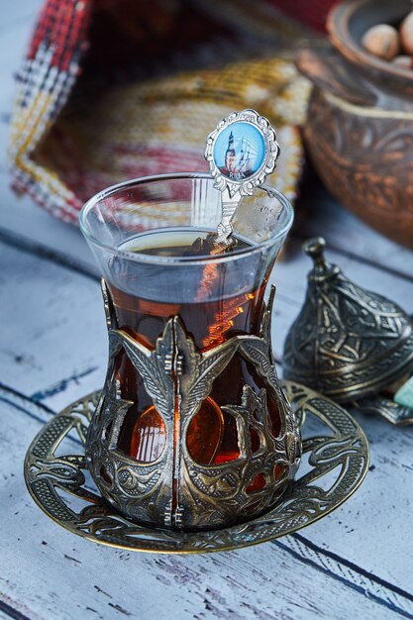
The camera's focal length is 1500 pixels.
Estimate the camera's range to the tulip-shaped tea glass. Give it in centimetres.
42.5
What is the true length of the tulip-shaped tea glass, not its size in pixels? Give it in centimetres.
10.2
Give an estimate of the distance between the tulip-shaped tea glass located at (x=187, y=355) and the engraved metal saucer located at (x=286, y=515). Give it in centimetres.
5.5
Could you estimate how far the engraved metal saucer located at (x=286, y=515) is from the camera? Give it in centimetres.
43.2
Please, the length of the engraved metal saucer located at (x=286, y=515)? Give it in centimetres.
10.2
